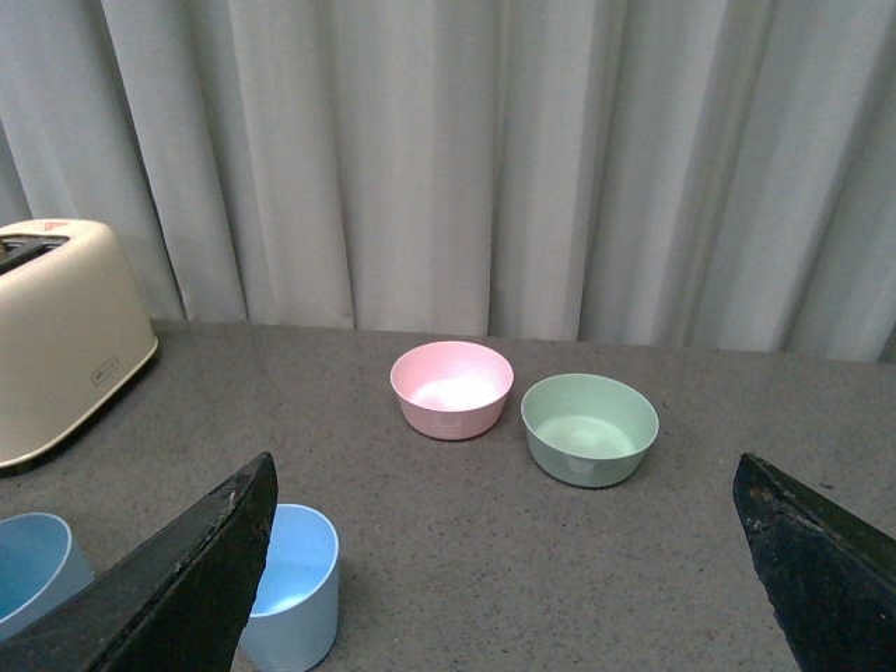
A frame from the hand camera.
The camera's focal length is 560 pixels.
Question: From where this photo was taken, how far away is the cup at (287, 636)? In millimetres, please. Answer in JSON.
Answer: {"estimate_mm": 306}

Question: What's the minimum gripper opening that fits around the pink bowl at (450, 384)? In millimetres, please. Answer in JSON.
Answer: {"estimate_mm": 112}

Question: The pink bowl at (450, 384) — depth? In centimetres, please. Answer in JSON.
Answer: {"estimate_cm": 59.7}

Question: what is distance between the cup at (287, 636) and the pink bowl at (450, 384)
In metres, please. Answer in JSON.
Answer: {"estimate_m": 0.327}

